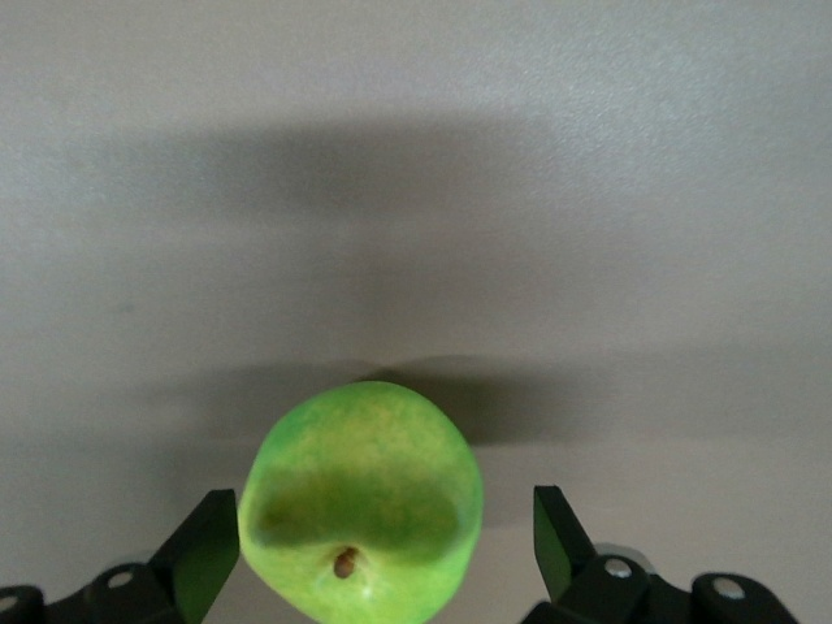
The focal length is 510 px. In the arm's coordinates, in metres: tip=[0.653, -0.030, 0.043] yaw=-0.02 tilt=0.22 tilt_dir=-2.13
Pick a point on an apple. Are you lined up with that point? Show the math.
Apple: pixel (363, 506)
Spot straight below the gripper: (385, 497)
Error right in the image ≈ -0.003 m
Error up in the image ≈ 0.011 m
Image right, in the arm's axes = (cos(yaw), sin(yaw)) = (cos(-0.02), sin(-0.02)) = (1.000, -0.020)
Image up, in the arm's axes = (-sin(yaw), cos(yaw)) = (0.020, 1.000)
Move = error right * image right + error up * image up = -0.003 * (1.000, -0.020) + 0.011 * (0.020, 1.000) = (-0.003, 0.011) m
Target = tip + move = (0.653, -0.030) + (-0.003, 0.011) = (0.650, -0.019) m
Distance to move = sqrt((-0.003)^2 + 0.011^2) = 0.011 m
Lined up (within 0.02 m)? 0.011 < 0.02, so yes
